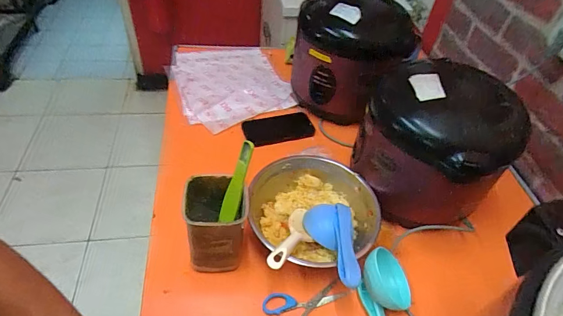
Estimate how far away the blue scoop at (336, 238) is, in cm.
59.5
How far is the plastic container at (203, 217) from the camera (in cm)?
58.2
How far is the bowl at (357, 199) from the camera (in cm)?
66.4
